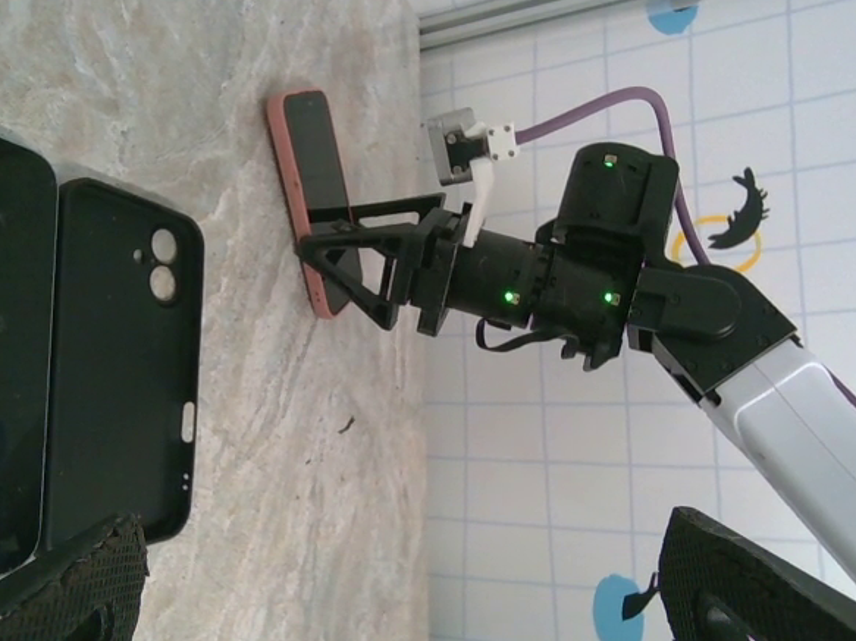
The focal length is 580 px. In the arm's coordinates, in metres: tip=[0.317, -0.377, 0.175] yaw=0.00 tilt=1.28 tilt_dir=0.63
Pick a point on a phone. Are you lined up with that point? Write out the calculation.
Phone: pixel (300, 115)
Going straight down, the gripper lands: left of the picture
Offset right in the picture: about 0.210 m
Offset up in the picture: about 0.210 m
Picture right, in the arm's axes = (cos(yaw), sin(yaw)) = (cos(0.00), sin(0.00)) = (1.000, 0.000)
Picture up, in the arm's axes = (-sin(yaw), cos(yaw)) = (0.000, 1.000)
Move = offset right * picture right + offset up * picture up = 0.210 * (1.000, 0.000) + 0.210 * (0.000, 1.000) = (0.210, 0.210) m
Target = tip + move = (0.317, -0.377) + (0.210, 0.210) = (0.527, -0.167) m
Distance to move = sqrt(0.210^2 + 0.210^2) = 0.297 m
Lined up (within 0.02 m)? 0.297 >= 0.02, so no
